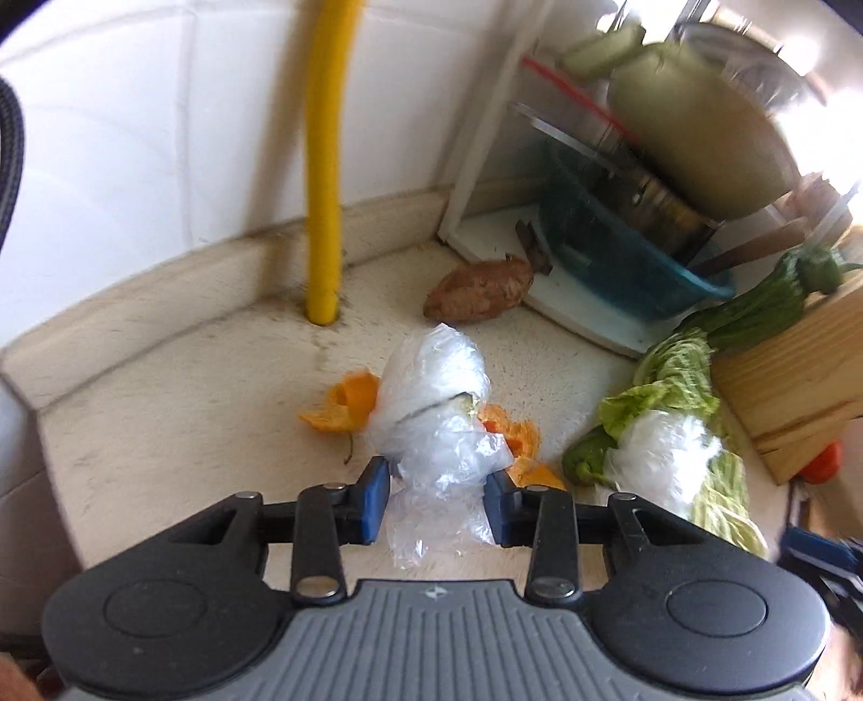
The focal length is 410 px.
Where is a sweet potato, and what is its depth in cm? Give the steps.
Location: (480, 290)
Edge pixels: (472, 264), (484, 319)
Size in pixels = √((484 - 472)² + (319 - 264)²) = 56 px
Physical size ≈ 3.8 cm
Distance from the camera = focal length × physical size / size in pixels = 410 × 3.8 / 56 = 27.8 cm
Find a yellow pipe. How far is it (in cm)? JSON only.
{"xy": [328, 266], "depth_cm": 21.3}
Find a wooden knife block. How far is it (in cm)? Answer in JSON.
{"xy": [759, 383], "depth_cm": 30.1}
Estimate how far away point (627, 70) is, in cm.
20.0
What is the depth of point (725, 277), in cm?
29.8
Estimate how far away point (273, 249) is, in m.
0.217
